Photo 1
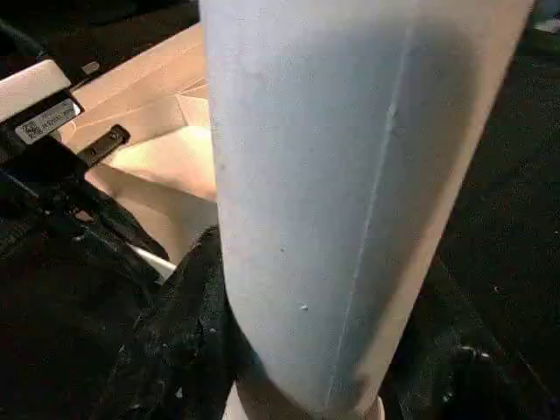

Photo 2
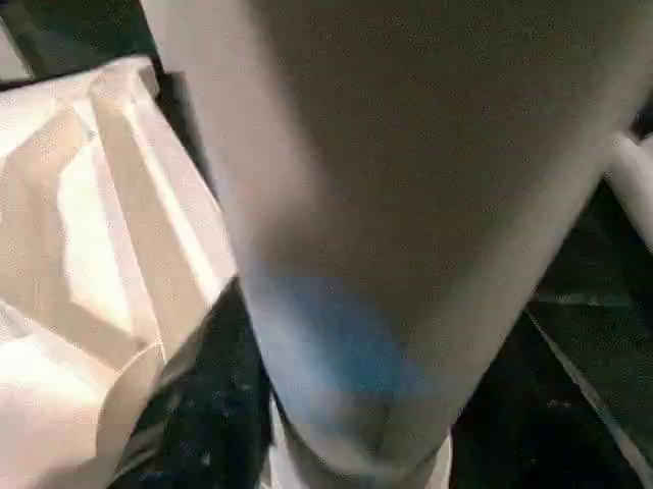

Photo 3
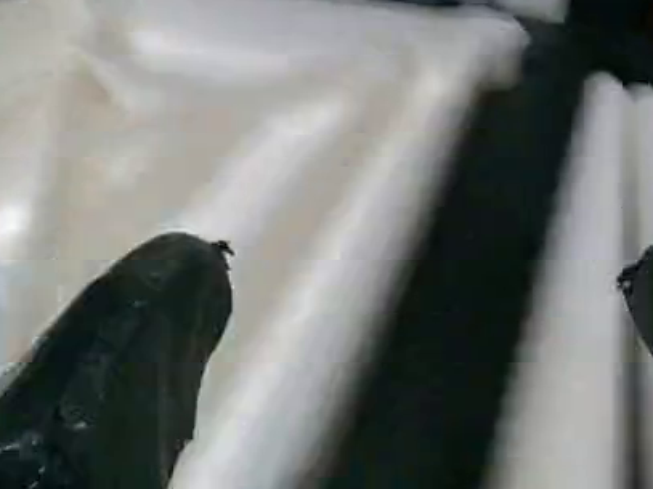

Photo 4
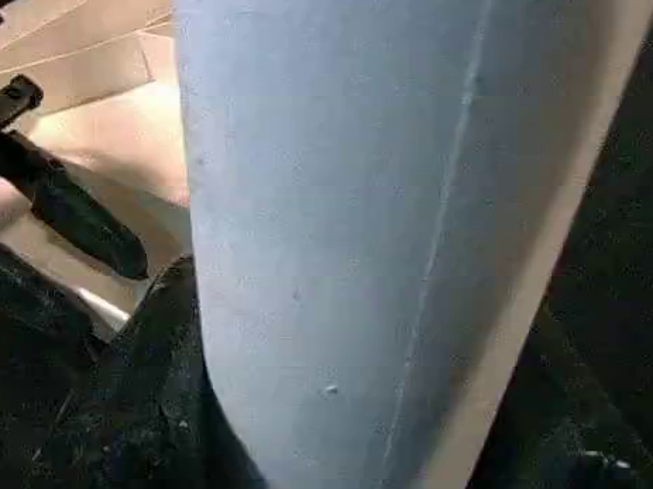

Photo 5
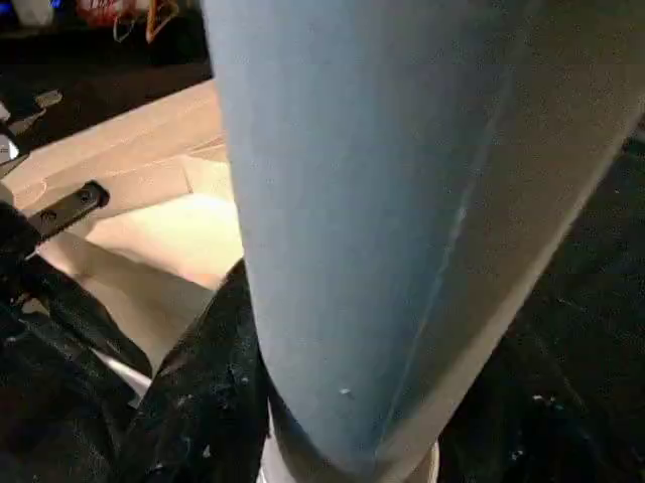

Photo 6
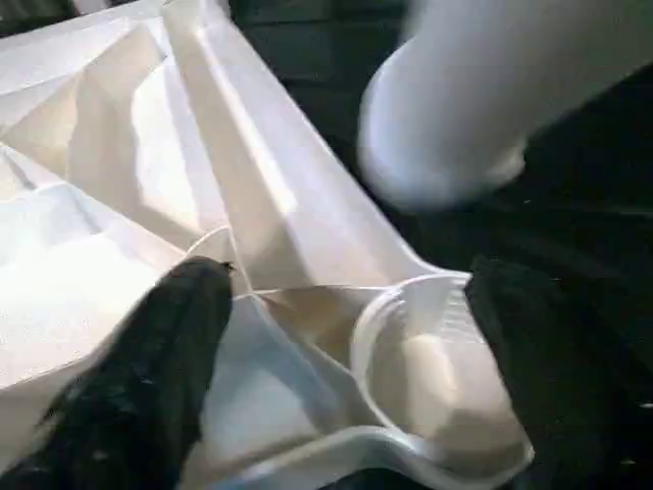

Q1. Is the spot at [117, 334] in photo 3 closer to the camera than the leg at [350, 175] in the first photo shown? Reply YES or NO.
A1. NO

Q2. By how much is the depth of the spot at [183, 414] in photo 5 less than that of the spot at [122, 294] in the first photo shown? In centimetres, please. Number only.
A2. 15.1

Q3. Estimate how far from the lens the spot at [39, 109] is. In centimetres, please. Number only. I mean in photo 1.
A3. 18.0

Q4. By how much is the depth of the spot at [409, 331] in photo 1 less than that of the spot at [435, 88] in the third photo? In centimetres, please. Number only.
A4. 33.0

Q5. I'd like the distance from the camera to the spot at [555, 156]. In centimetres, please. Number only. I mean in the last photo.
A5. 20.2

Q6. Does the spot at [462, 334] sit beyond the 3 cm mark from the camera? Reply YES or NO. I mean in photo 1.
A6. YES

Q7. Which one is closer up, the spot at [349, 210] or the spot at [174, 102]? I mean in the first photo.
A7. spot at [349, 210]

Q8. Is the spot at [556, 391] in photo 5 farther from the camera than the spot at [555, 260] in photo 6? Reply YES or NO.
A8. NO

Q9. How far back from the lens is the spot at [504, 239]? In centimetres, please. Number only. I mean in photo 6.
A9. 17.3

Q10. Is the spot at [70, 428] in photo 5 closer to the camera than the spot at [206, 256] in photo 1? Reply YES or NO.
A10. NO

